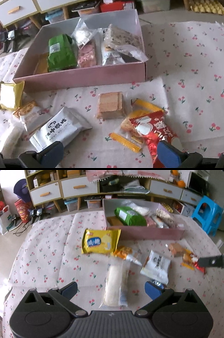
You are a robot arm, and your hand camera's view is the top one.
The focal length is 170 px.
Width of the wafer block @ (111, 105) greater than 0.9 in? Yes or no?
yes
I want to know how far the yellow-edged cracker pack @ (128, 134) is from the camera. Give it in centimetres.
about 22.8 cm
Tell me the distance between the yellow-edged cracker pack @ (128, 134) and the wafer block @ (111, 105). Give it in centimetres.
about 4.8 cm
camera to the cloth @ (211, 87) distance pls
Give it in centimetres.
about 24.1 cm
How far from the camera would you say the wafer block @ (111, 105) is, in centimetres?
about 23.9 cm
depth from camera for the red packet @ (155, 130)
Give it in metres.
about 0.202 m
